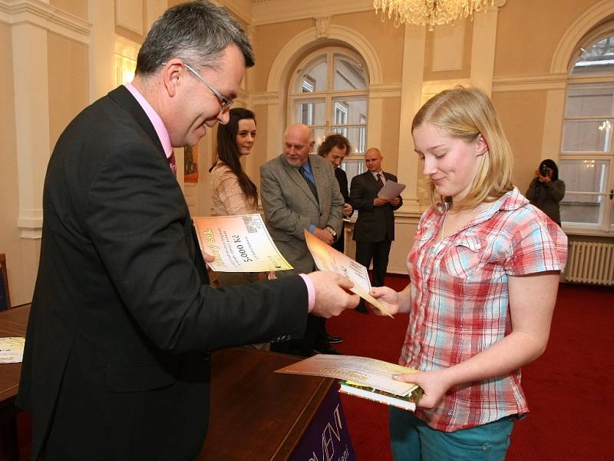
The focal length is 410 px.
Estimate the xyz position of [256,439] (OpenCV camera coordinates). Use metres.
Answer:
(-0.13, 0.56, 1.09)

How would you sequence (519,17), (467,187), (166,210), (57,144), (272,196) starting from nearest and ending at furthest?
(166,210)
(57,144)
(467,187)
(272,196)
(519,17)

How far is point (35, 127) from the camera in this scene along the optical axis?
331 cm

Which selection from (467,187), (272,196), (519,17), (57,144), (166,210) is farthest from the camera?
(519,17)

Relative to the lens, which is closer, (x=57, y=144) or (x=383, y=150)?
(x=57, y=144)

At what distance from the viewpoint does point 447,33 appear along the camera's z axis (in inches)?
229

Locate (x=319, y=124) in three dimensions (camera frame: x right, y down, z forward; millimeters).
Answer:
(223, -1861, 7215)

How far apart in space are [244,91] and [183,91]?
6357mm

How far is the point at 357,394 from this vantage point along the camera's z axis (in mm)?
774

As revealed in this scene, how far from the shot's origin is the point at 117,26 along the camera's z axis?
13.4 ft

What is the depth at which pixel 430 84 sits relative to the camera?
596cm

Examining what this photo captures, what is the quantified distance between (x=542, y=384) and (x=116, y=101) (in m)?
3.30

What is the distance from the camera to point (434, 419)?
1031mm

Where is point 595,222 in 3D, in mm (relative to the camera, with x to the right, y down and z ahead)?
(4205, -118, 5969)

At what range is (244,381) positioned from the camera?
1403 millimetres

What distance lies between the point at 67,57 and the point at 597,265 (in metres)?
6.71

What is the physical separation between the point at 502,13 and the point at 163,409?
21.5 ft

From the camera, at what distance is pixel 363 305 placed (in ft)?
14.4

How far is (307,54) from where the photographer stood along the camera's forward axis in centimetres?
707

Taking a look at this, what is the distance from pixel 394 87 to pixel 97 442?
622 cm

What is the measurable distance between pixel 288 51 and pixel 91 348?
22.4 feet

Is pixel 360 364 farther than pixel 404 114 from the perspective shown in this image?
No

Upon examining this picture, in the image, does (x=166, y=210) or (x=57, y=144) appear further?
(x=57, y=144)
